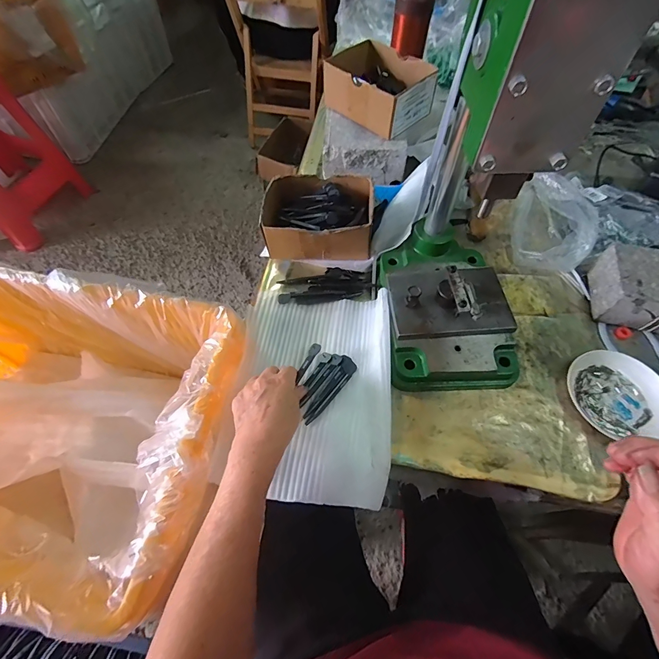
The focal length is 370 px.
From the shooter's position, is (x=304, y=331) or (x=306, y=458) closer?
(x=306, y=458)

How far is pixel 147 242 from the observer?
1.314 meters

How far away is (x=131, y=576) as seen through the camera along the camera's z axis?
0.331 meters

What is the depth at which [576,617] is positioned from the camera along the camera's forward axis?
2.483ft

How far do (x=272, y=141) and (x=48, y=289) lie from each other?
1070 millimetres

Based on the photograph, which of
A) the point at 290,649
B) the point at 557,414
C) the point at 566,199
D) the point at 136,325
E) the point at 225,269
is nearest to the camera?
the point at 290,649

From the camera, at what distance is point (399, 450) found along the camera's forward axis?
41.9 centimetres

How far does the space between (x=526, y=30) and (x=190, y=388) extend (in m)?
0.429

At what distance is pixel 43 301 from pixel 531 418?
0.675 m

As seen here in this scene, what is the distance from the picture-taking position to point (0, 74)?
1.123 meters

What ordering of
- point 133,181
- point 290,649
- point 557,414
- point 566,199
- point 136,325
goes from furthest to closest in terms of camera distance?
point 133,181
point 566,199
point 136,325
point 557,414
point 290,649

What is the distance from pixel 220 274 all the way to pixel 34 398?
2.524 feet

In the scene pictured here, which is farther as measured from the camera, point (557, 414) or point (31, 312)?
point (31, 312)

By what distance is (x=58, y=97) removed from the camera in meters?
1.354

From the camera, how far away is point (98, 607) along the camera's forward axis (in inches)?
13.07

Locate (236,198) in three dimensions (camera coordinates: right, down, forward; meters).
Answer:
(-0.368, -0.517, 1.439)

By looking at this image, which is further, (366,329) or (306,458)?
(366,329)

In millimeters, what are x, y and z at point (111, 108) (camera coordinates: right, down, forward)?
(-962, -974, 1612)

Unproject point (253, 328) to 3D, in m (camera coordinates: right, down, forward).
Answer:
(-0.105, -0.001, 0.506)

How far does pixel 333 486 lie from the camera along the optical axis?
1.264 feet

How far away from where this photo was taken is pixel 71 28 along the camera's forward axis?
1.213 meters

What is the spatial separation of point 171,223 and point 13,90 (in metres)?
0.598

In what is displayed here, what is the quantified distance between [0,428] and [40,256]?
927mm
